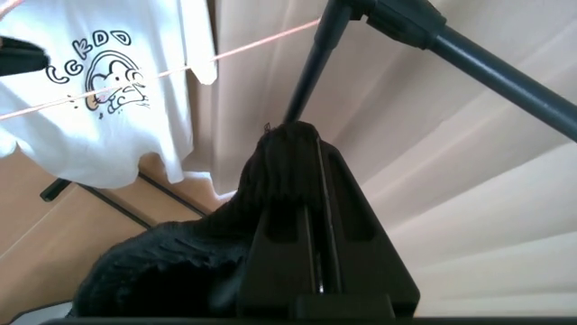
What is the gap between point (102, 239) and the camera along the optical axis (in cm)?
110.8

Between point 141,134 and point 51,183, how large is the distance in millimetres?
632

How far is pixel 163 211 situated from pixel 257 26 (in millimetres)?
917

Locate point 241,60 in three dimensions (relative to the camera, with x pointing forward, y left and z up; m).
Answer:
(0.632, 0.092, 0.221)

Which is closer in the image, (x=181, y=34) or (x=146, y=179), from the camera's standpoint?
(x=181, y=34)

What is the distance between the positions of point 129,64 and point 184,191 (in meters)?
0.734

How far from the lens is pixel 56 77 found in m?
0.537

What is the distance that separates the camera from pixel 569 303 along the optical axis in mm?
739

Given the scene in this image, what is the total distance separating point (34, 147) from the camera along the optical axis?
0.615 m

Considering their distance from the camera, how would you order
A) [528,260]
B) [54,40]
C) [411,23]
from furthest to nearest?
[528,260], [54,40], [411,23]

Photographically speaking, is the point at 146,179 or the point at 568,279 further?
the point at 146,179

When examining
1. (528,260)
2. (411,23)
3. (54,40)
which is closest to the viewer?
(411,23)

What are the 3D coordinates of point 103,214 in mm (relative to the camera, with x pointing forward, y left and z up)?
(1148, 714, -207)

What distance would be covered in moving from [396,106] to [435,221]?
0.389m

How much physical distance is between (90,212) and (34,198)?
20.7cm

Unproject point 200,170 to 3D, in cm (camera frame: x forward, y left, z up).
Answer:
(129.9, 36.9, -3.5)

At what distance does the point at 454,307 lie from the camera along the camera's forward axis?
1.130 m

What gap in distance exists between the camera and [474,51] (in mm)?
197

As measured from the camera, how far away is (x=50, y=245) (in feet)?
3.464

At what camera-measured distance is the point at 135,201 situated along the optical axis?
119.2cm

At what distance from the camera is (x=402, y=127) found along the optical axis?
565 mm

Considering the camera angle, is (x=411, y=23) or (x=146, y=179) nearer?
(x=411, y=23)

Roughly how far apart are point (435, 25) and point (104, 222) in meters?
1.282
